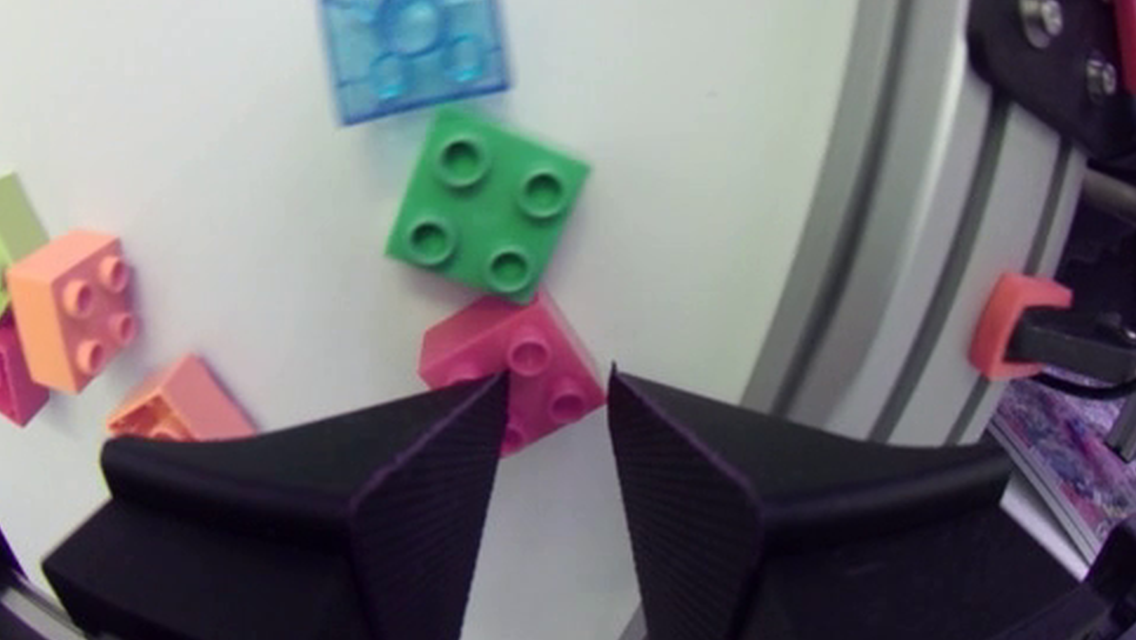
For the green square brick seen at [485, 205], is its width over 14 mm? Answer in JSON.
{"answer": true}
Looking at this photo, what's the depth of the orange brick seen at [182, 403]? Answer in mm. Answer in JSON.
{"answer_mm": 104}
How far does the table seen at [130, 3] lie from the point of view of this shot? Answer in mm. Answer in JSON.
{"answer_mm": 91}
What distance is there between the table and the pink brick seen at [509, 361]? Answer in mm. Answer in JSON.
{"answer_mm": 126}
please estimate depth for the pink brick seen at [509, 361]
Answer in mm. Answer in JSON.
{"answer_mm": 105}
